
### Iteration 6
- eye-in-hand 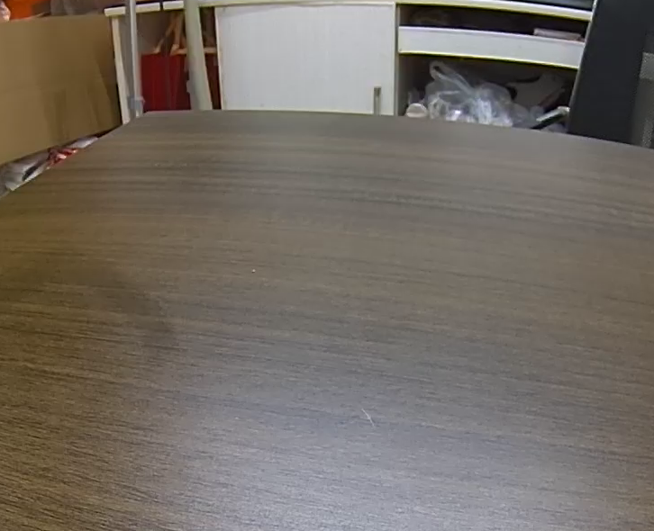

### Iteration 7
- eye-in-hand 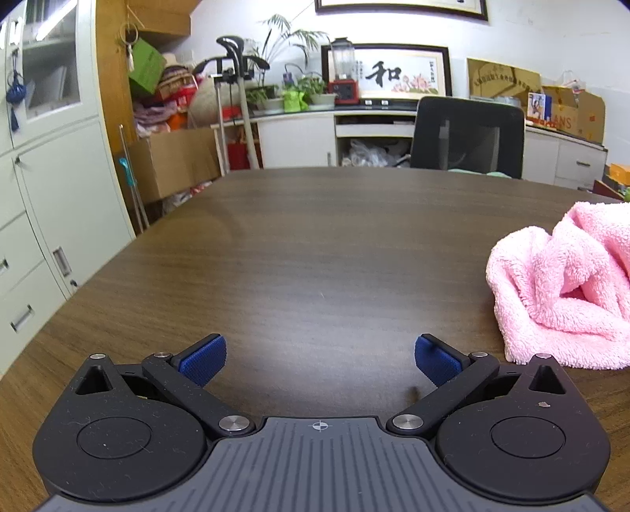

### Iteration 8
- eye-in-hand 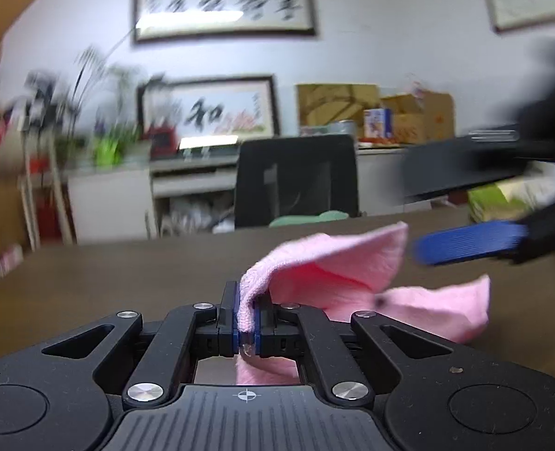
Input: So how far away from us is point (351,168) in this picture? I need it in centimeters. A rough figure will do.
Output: about 115 centimeters
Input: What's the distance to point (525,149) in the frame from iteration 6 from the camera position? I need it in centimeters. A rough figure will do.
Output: about 47 centimeters
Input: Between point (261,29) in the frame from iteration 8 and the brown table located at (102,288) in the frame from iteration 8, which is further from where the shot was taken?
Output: point (261,29) in the frame from iteration 8
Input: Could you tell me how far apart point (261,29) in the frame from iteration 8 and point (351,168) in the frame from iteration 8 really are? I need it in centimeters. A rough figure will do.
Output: about 134 centimeters
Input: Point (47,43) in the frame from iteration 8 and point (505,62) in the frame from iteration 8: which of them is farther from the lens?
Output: point (47,43) in the frame from iteration 8
